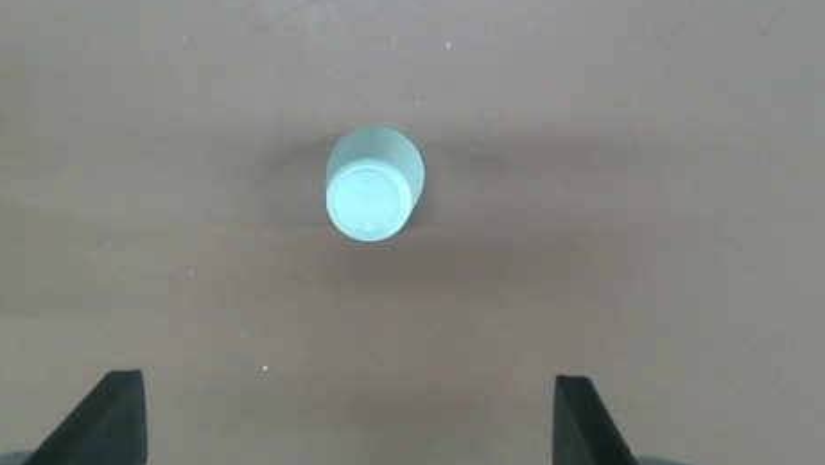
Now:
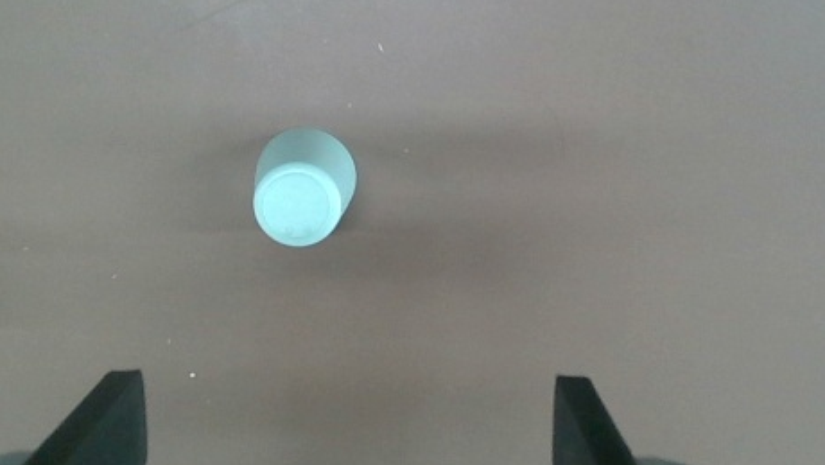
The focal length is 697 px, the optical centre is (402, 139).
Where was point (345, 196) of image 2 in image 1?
[414, 192]
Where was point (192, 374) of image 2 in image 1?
[265, 367]
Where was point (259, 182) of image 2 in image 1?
[330, 178]
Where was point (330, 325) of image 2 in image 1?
[399, 321]
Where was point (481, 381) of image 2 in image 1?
[550, 380]
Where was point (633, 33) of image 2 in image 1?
[706, 26]
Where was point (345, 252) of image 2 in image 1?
[414, 247]
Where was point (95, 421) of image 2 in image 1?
on the gripper
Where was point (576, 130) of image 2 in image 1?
[647, 126]
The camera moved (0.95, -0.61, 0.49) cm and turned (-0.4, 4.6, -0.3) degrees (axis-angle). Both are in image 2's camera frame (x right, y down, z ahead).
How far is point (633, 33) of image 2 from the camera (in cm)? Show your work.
Same point in image 1: (706, 26)
Lens distortion: small
Corrected for the turn = (706, 26) rotated by (0.4, -4.6, 0.3) degrees = (642, 26)
Parallax in x = 642 - 633 = 9 px, too small to triangulate
Depth by eye ≈ 52.2 cm
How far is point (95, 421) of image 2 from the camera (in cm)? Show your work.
Same point in image 1: it moves with the camera, so can't triangulate
Depth by eye ≈ 12.7 cm
